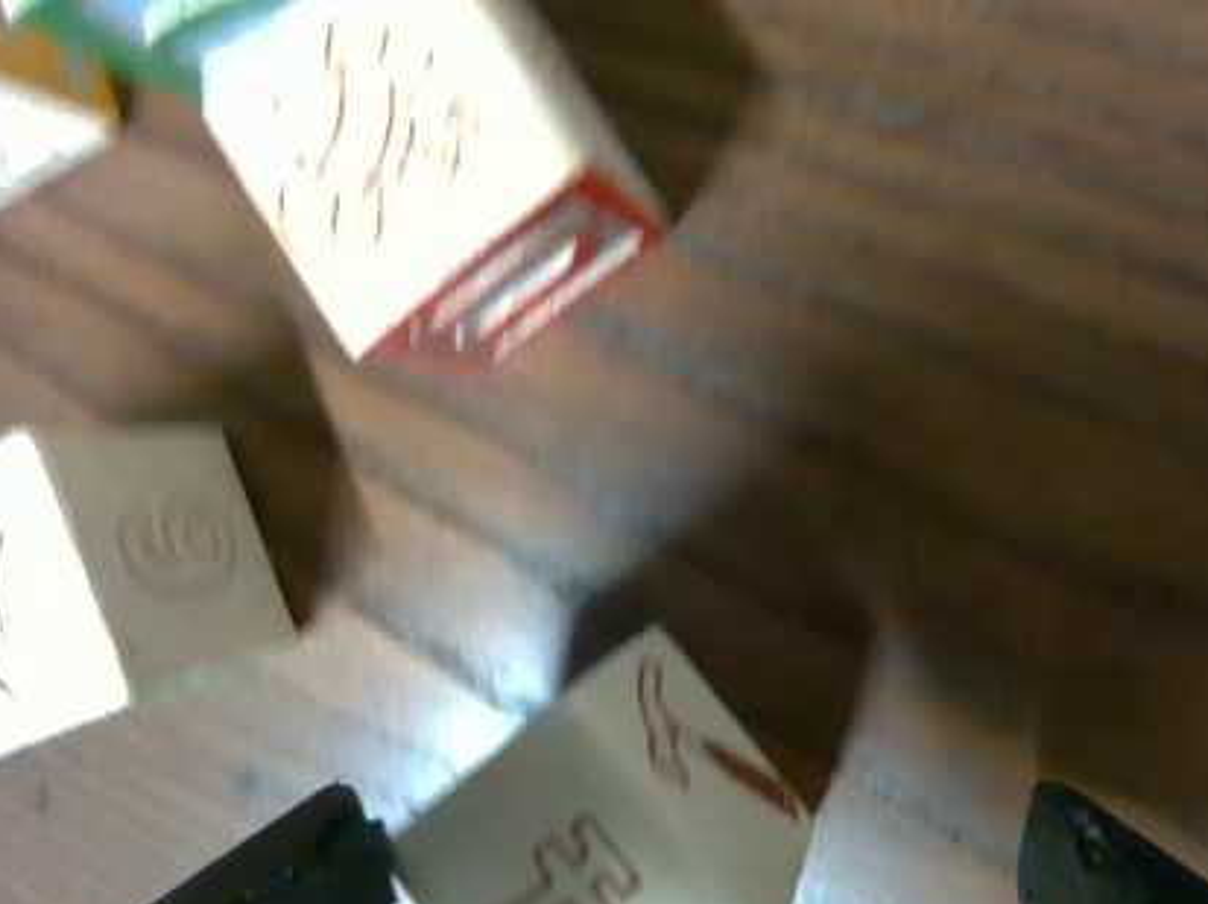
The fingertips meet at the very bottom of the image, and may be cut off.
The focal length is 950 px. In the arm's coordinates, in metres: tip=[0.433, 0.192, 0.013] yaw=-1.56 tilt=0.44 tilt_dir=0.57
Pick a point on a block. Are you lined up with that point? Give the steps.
Block: pixel (68, 557)
Going straight down, the gripper lands at: (679, 871)
Error right in the picture ≈ -0.069 m
Error up in the picture ≈ 0.030 m
Picture right, in the arm's axes = (cos(yaw), sin(yaw)) = (cos(-1.56), sin(-1.56)) = (0.011, -1.000)
Picture up, in the arm's axes = (-sin(yaw), cos(yaw)) = (1.000, 0.011)
Move = error right · picture right + error up · picture up = -0.069 · (0.011, -1.000) + 0.030 · (1.000, 0.011) = (0.029, 0.069) m
Goal = tip + move = (0.433, 0.192) + (0.029, 0.069) = (0.462, 0.261) m
Length of the move = √(0.029² + 0.069²) = 0.075 m
Lined up (within 0.02 m)? 0.075 ≥ 0.02, so no
